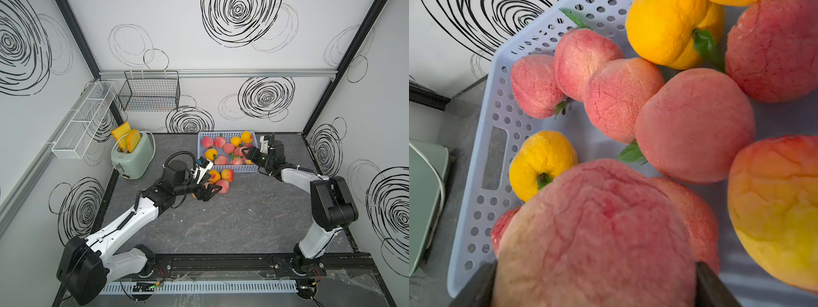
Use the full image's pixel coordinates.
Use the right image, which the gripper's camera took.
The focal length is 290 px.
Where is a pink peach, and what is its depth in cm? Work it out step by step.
Position in the image: (591, 213)
Edges: (498, 265), (694, 265)
Size in pixels = 694 - 498 = 196 px
Physical size: about 5.7 cm
Distance from the camera = focal length * physical size / size in pixels = 290 * 5.7 / 196 = 8.4 cm
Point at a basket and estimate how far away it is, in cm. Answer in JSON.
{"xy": [528, 32], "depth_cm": 32.3}
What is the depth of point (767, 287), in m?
0.166
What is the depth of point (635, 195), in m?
0.090
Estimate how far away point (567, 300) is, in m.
0.073
